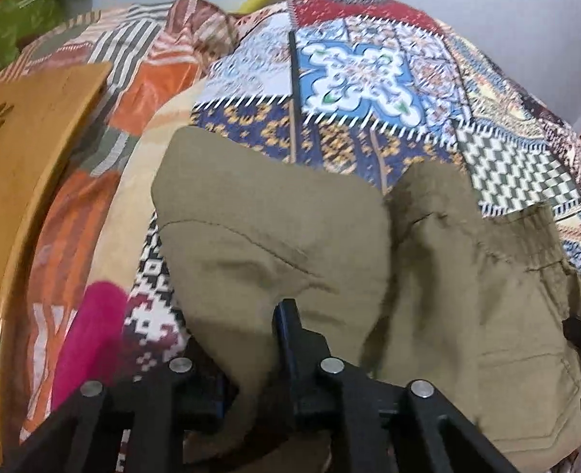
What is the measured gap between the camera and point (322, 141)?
227 millimetres

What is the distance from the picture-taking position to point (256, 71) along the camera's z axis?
272 millimetres

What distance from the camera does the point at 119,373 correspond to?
0.116m

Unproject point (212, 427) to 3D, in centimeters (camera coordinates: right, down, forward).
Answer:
(-1.8, 4.8, 6.2)

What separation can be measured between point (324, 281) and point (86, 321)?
0.130 m

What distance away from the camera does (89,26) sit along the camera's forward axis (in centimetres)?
39.3

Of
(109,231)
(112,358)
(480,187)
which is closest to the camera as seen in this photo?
(112,358)

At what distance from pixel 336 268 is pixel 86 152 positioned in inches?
13.38

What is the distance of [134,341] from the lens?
0.414 ft

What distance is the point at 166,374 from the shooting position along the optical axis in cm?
7.0

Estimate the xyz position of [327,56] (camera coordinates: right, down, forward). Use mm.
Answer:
(45, -192, 273)

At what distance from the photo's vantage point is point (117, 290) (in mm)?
142

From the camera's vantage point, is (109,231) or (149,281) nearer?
(149,281)

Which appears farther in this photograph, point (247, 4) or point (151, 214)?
point (247, 4)

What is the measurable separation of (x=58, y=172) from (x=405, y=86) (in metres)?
0.368

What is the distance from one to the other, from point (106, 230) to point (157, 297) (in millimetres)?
70

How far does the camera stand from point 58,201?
0.725 feet
